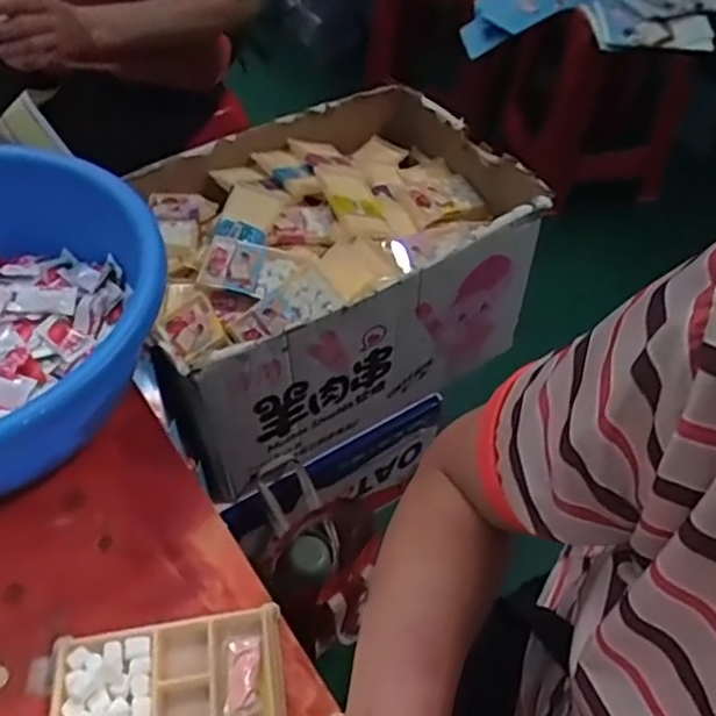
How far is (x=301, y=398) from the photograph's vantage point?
0.867m

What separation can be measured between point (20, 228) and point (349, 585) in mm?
596

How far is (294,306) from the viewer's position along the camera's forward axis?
0.797 meters

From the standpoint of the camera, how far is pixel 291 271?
82.7cm

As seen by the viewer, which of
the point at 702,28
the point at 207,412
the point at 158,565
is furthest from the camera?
the point at 702,28

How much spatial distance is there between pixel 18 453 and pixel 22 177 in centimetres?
24.3

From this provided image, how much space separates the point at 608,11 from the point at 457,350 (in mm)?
866

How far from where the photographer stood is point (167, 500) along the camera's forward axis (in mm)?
492

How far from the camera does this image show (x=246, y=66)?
1.296 metres

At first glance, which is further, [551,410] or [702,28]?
[702,28]

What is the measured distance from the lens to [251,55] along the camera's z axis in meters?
1.251

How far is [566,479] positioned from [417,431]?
80.9 cm

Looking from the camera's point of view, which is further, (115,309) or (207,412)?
(207,412)

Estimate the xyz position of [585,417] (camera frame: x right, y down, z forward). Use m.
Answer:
(0.092, 0.024, 0.275)

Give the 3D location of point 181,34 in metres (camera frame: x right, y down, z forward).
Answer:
(-0.251, -0.461, 0.971)

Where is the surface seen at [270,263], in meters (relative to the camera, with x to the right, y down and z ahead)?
(-0.107, -0.115, 0.830)

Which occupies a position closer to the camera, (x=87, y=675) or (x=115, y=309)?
(x=87, y=675)

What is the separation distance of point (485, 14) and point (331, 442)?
1.088 meters

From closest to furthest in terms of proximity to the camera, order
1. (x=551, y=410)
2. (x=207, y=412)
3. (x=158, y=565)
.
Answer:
(x=551, y=410) < (x=158, y=565) < (x=207, y=412)

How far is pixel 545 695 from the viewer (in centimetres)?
43.0

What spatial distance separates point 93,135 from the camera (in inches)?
42.83

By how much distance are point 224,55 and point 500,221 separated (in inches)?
23.22

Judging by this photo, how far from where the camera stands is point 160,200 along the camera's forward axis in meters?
0.944
